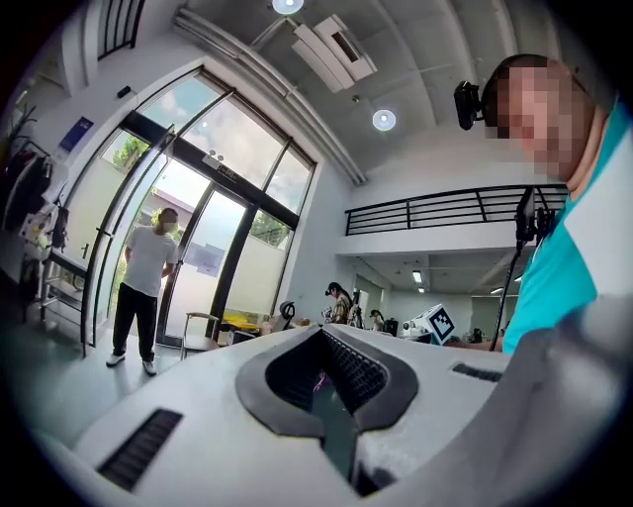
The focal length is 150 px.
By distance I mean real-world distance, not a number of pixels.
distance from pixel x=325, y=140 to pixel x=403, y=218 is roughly 8.4 feet
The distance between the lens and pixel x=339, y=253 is 11.5 feet.
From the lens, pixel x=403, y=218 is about 9.7 feet away.
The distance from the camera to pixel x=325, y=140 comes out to 10.2 feet.
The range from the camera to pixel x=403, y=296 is 18.0 feet.
